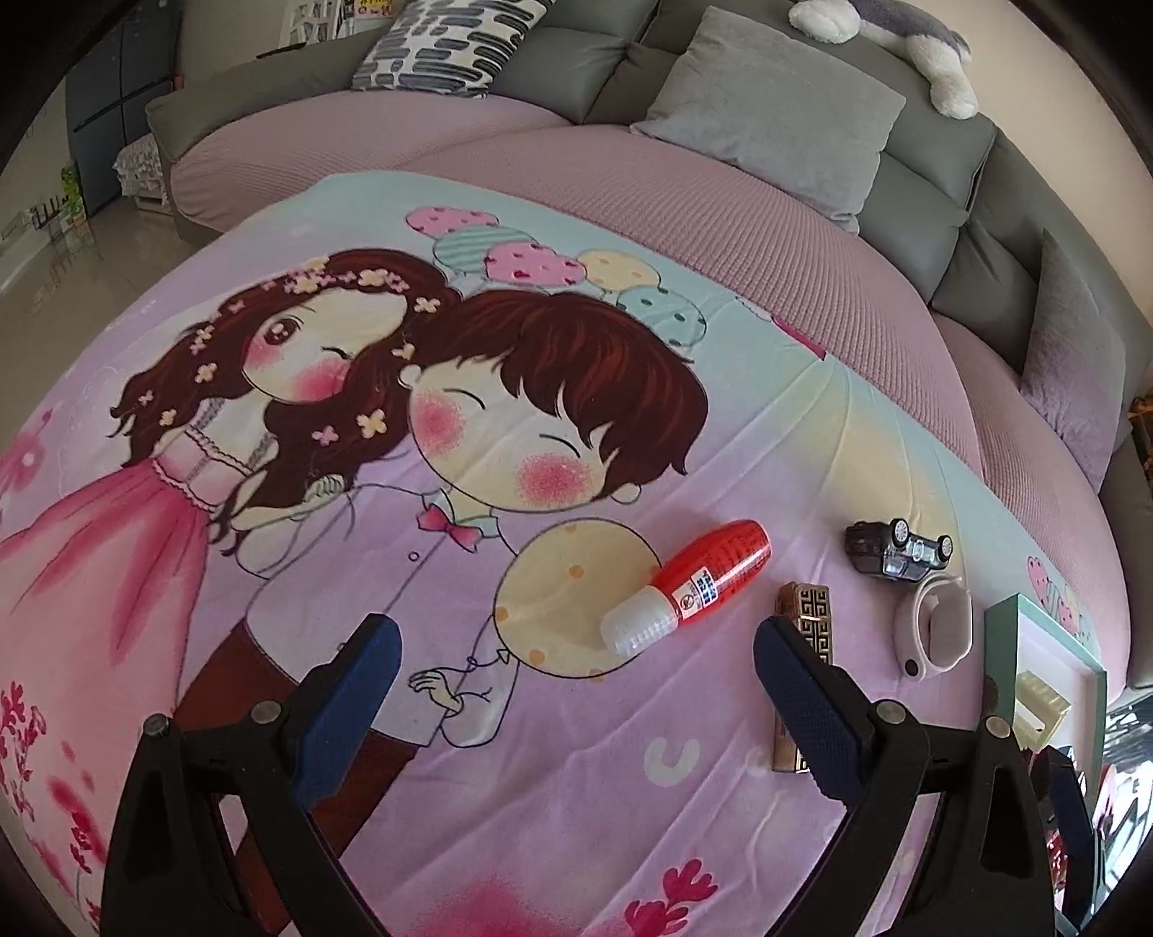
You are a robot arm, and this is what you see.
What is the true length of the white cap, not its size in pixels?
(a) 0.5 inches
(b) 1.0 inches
(b) 1.0 inches
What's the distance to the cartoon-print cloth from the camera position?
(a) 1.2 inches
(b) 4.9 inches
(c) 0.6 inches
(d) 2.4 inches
(b) 4.9 inches
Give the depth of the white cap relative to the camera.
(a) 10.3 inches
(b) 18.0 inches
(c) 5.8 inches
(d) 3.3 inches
(c) 5.8 inches
